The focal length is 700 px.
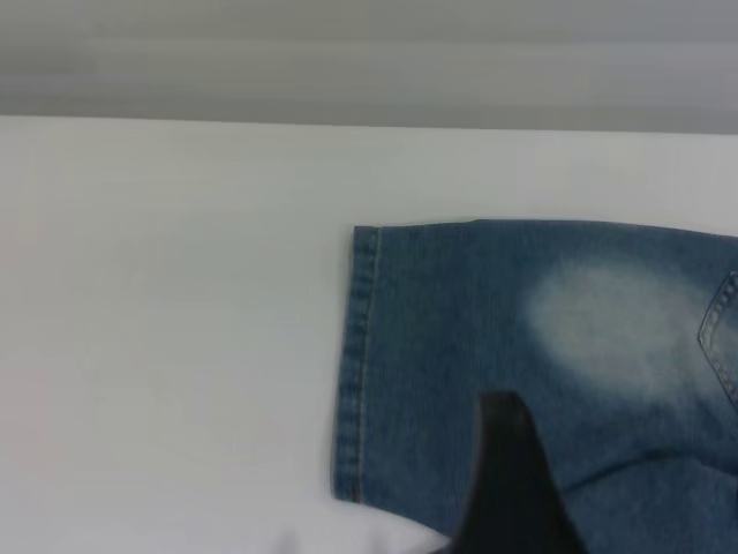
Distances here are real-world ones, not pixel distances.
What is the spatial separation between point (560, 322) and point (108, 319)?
29.3 centimetres

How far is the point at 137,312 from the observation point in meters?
0.455

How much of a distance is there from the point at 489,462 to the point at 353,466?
13.02 inches

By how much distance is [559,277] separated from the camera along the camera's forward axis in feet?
1.600

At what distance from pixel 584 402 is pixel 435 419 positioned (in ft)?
0.311

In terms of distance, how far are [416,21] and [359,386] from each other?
0.890ft

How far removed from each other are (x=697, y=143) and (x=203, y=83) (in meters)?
0.397

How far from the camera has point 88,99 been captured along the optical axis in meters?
0.573

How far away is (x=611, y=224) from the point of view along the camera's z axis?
0.518 meters

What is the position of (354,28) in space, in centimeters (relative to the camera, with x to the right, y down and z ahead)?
(-1.6, -19.0, 52.3)

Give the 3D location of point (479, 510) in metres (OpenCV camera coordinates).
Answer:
(0.013, 0.028, 0.088)

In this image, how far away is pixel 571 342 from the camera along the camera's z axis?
466 millimetres

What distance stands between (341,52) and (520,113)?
0.172 meters

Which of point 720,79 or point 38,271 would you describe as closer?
point 38,271

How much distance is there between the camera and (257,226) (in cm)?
49.3

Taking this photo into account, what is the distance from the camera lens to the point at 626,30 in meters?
0.542

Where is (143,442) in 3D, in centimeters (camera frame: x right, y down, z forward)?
(-13.8, 9.3, 42.0)

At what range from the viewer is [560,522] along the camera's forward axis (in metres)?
0.085

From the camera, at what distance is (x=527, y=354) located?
458mm

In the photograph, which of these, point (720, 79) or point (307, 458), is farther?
point (720, 79)
